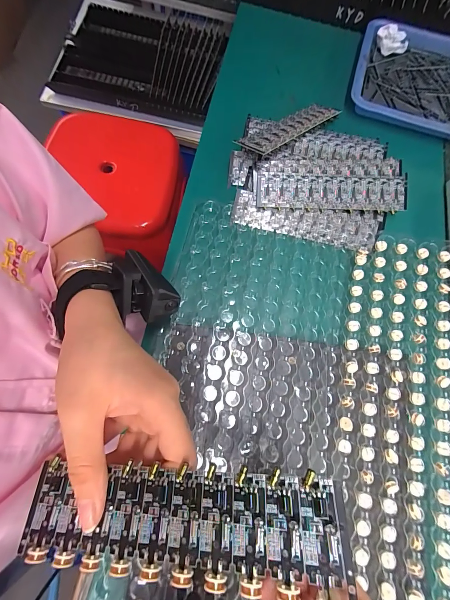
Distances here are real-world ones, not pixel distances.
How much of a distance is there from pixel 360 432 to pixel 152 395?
19.5 centimetres

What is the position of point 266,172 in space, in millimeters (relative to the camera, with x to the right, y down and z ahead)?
(45, -141, 307)

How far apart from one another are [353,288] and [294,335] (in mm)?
79

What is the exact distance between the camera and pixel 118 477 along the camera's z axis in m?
0.162

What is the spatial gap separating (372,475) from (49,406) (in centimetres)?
27.4

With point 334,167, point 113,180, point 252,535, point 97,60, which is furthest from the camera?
point 97,60

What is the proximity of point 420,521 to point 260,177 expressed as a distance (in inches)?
13.32

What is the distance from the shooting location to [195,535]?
0.143 metres

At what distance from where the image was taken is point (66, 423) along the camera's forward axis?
15.1cm

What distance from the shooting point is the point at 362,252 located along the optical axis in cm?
29.5

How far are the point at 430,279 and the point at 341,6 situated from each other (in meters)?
0.433

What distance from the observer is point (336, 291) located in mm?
289

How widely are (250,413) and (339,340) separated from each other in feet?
0.352

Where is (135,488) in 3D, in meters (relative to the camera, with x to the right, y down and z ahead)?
(-0.048, 0.100, 0.158)

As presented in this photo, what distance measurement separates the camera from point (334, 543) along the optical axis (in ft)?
0.431

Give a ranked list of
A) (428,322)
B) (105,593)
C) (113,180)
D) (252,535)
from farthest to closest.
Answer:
(113,180) > (428,322) > (105,593) > (252,535)

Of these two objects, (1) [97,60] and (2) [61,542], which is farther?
(1) [97,60]

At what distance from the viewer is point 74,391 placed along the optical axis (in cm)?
15.6

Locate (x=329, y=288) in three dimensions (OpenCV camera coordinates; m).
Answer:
(0.105, -0.012, 0.289)

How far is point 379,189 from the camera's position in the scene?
12.35 inches

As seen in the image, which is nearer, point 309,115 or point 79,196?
point 79,196

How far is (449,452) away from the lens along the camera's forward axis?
255 millimetres

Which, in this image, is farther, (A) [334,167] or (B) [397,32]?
(B) [397,32]
